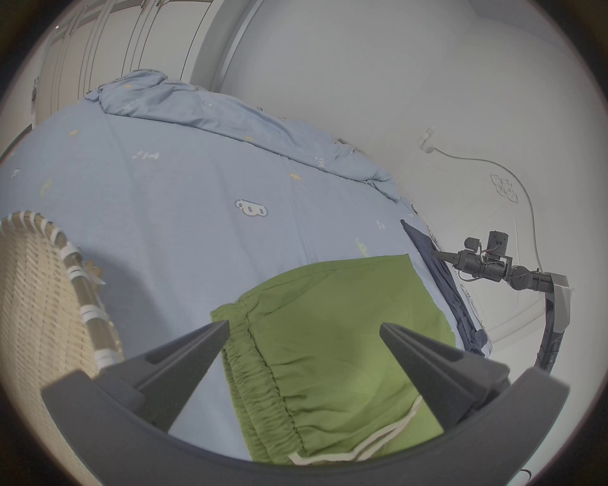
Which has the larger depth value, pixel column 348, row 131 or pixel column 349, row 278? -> Pixel column 348, row 131.
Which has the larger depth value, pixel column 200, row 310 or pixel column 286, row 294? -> Pixel column 286, row 294.
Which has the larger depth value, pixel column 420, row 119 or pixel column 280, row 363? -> Pixel column 420, row 119.
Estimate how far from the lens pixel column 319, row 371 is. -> 0.130 meters.
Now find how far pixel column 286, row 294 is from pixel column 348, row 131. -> 1.692 meters.
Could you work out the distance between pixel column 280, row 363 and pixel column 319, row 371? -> 0.039 meters.
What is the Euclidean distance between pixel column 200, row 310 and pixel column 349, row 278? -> 0.196 meters.
